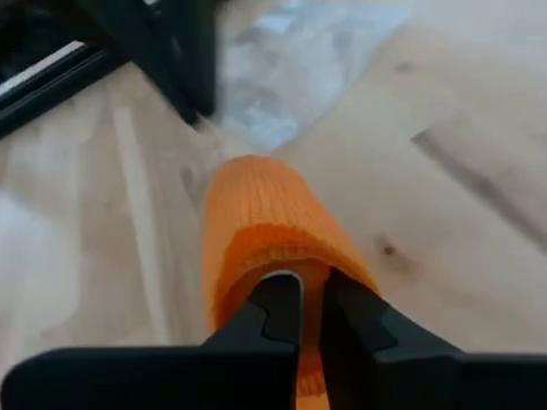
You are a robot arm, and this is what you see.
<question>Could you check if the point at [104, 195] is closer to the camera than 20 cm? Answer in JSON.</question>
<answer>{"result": false}</answer>
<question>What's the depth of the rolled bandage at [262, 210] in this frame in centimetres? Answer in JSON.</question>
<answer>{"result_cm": 10.7}</answer>
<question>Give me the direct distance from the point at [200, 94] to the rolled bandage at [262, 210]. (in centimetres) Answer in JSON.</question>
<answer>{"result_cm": 3.7}</answer>
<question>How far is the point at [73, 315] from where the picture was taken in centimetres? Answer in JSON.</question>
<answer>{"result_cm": 22.6}</answer>
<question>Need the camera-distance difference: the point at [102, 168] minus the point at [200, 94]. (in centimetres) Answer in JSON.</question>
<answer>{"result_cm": 21.4}</answer>
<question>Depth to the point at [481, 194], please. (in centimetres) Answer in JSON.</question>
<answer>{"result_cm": 17.8}</answer>
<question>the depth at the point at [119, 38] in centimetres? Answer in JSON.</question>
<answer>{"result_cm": 10.2}</answer>
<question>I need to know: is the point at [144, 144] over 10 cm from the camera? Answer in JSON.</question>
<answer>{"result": true}</answer>
